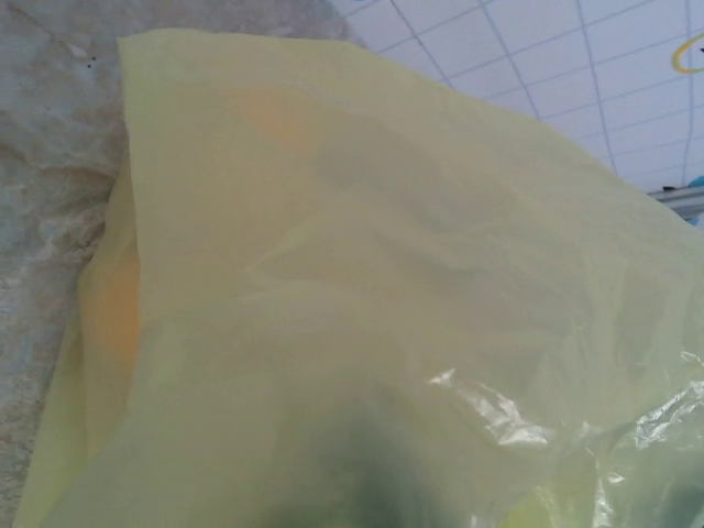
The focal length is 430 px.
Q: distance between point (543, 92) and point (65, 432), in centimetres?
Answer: I get 59.2 centimetres.
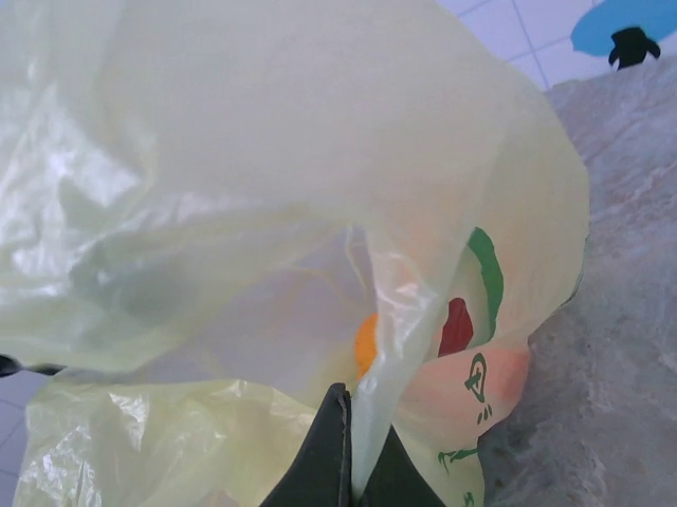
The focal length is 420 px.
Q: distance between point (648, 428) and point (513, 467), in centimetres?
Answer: I get 7.4 centimetres.
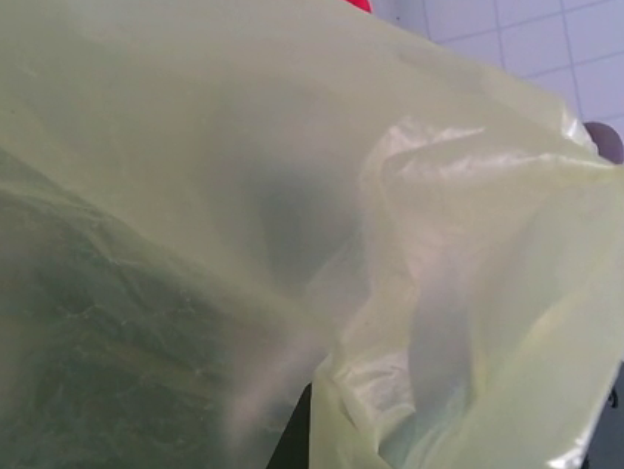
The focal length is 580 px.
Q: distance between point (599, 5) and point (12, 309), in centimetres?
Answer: I get 73.4 centimetres.
